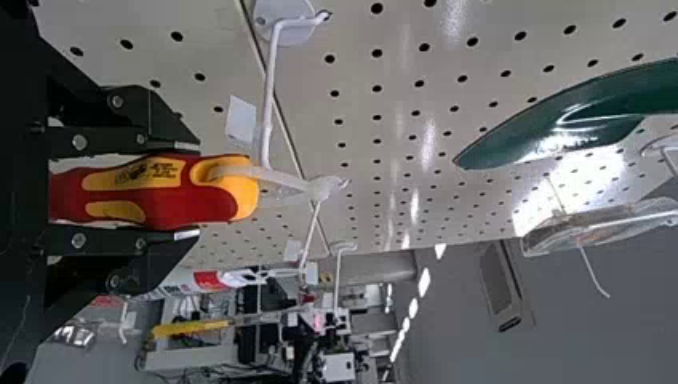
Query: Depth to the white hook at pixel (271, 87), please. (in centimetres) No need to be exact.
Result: 16 cm from the camera.
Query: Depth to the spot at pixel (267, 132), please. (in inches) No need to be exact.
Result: The depth is 6 in.
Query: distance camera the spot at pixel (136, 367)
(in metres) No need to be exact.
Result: 2.03 m, roughly.
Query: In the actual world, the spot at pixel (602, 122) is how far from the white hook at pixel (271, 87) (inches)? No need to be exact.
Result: My estimate is 6 in.
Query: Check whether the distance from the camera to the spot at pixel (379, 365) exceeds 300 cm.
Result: Yes.
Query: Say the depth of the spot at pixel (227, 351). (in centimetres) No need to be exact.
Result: It's roughly 204 cm from the lens.
